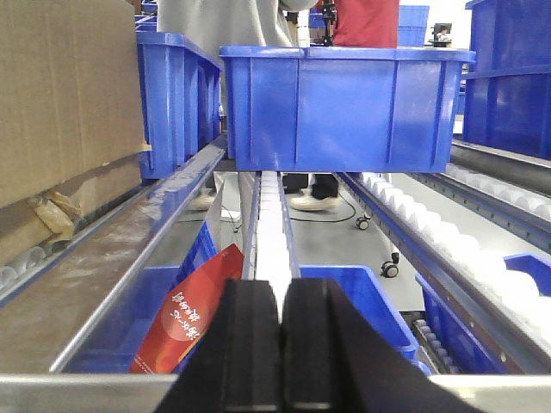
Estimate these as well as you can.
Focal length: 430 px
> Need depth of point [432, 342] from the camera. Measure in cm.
101.3 cm
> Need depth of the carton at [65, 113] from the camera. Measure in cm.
29.9 cm
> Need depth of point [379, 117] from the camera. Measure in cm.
61.1 cm
